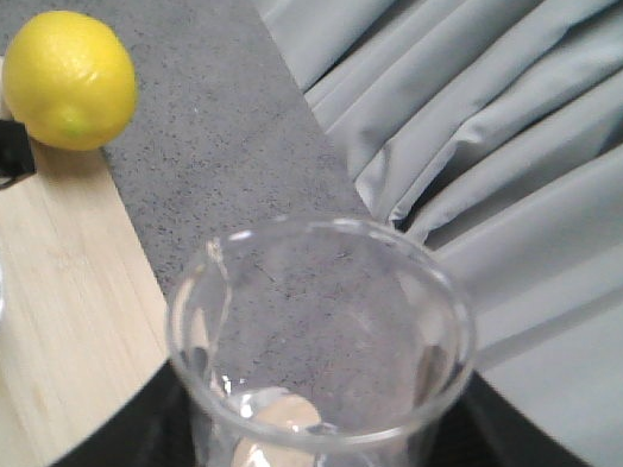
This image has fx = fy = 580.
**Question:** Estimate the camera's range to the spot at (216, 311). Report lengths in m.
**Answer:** approx. 0.111 metres

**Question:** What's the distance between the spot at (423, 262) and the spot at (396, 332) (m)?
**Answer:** approx. 0.019 metres

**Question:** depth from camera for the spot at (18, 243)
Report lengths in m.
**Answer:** approx. 0.280 metres

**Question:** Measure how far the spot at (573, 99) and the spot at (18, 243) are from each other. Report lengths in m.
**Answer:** approx. 0.440 metres

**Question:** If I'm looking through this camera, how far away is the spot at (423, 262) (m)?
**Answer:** approx. 0.104 metres

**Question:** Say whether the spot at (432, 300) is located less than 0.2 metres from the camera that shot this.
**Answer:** yes

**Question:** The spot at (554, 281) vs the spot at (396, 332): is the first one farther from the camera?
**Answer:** yes

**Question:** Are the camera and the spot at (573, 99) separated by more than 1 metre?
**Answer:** no

